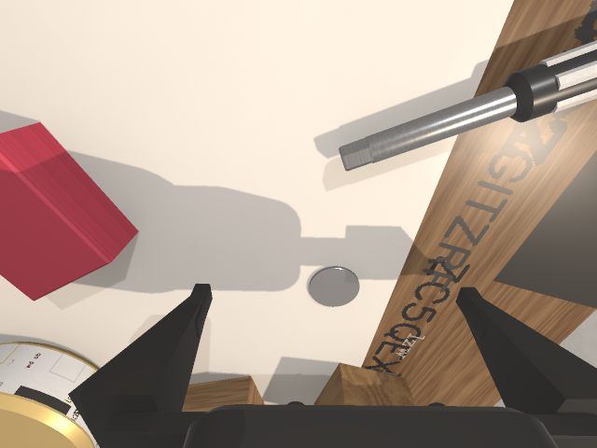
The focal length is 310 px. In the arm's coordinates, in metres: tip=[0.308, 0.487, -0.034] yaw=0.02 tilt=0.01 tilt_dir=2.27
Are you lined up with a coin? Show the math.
Coin: pixel (334, 286)
Where the gripper would land: (332, 275)
Gap right in the image: about 0.001 m
Gap up in the image: about -0.006 m
Image right, in the arm's axes = (cos(yaw), sin(yaw)) = (cos(0.02), sin(0.02)) = (1.000, 0.020)
Image up, in the arm's axes = (-sin(yaw), cos(yaw)) = (-0.020, 1.000)
Move = gap right * image right + gap up * image up = 0.001 * (1.000, 0.020) + (-0.006) * (-0.020, 1.000) = (0.001, -0.006) m
Target = tip + move = (0.308, 0.487) + (0.001, -0.006) = (0.309, 0.481) m
Distance to move = sqrt(0.001^2 + (-0.006)^2) = 0.006 m
Lined up (within 0.02 m)? 0.006 < 0.02, so yes
